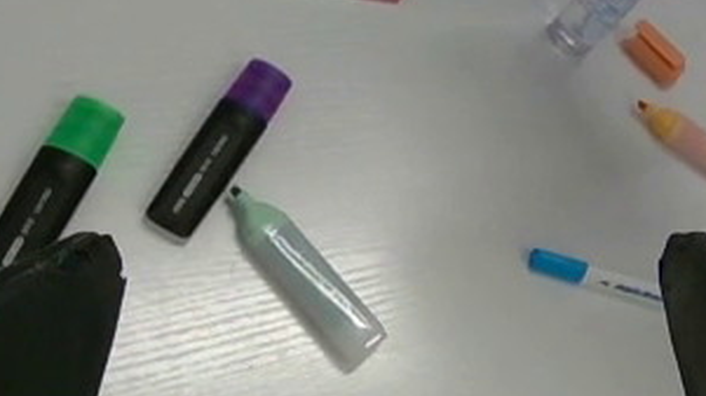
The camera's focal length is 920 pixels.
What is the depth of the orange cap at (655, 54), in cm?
60.3
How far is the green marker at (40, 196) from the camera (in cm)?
39.7
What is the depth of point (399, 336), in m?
0.441
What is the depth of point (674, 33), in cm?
64.3
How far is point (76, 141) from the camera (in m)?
0.408
